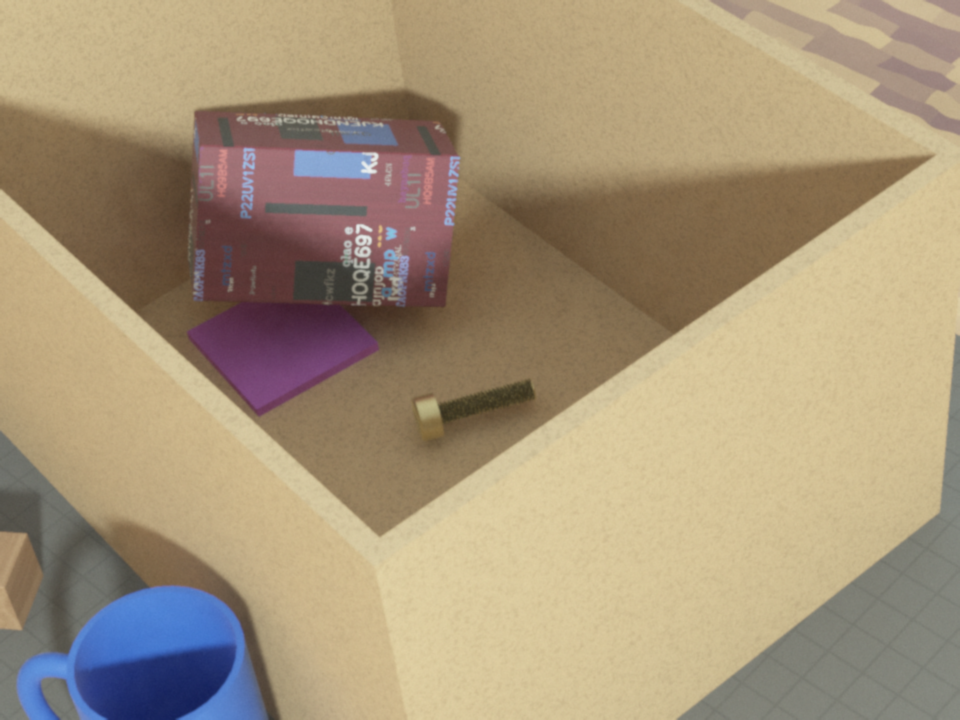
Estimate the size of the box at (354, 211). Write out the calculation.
Real span ≈ 13.2 cm
Endpoints: (190, 205), (453, 216)
Apparent span = √((453 - 190)² + (216 - 205)²) = 263 px
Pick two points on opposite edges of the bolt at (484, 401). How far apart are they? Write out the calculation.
Real span ≈ 6.2 cm
Endpoints: (415, 420), (533, 388)
Apparent span = √((533 - 415)² + (420 - 388)²) = 122 px
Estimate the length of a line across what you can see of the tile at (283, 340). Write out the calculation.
Real span ≈ 7.5 cm
Endpoints: (221, 375), (342, 307)
Apparent span = √((342 - 221)² + (375 - 307)²) = 139 px
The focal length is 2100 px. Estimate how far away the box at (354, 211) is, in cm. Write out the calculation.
Depth = focal length · real span / apparent span = 2100 · 13.2 / 263 = 105.4 cm
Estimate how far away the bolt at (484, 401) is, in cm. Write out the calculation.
Depth = focal length · real span / apparent span = 2100 · 6.2 / 122 = 106.7 cm
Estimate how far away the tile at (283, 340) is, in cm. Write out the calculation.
Depth = focal length · real span / apparent span = 2100 · 7.5 / 139 = 113.3 cm
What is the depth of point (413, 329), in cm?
110.6
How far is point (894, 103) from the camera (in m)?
2.199
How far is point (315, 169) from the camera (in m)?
1.042
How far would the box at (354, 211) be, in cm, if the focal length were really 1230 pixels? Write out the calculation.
Depth = focal length · real span / apparent span = 1230 · 13.2 / 263 = 61.7 cm
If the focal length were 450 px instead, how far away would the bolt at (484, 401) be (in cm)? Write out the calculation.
Depth = focal length · real span / apparent span = 450 · 6.2 / 122 = 22.9 cm
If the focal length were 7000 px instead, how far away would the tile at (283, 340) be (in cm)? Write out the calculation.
Depth = focal length · real span / apparent span = 7000 · 7.5 / 139 = 377.7 cm
